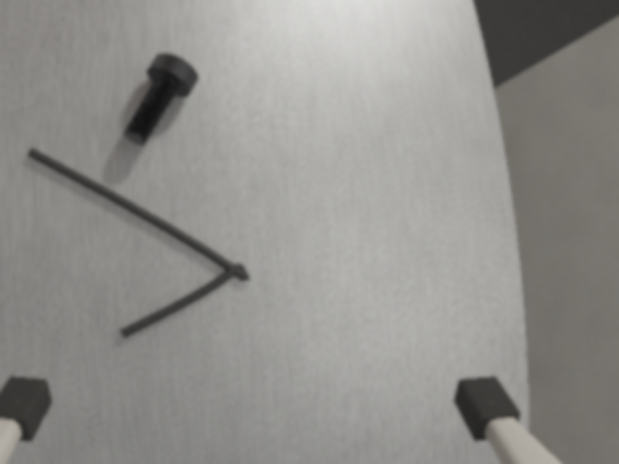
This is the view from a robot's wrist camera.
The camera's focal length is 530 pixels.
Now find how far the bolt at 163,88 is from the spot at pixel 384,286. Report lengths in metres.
0.183m
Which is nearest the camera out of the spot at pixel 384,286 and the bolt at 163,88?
the bolt at 163,88
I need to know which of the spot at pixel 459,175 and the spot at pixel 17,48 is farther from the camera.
the spot at pixel 459,175
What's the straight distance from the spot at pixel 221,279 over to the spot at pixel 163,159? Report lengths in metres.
0.079m
